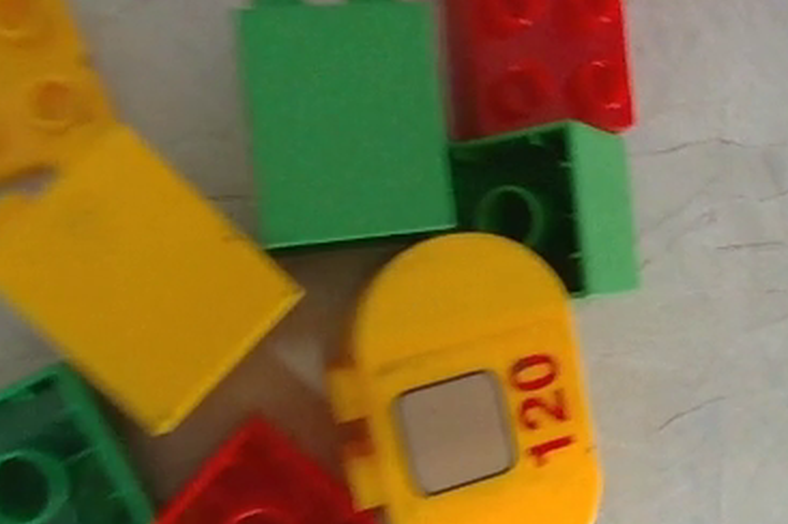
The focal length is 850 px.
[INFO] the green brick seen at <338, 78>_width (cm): 3.1
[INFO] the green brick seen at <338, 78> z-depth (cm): 13.7
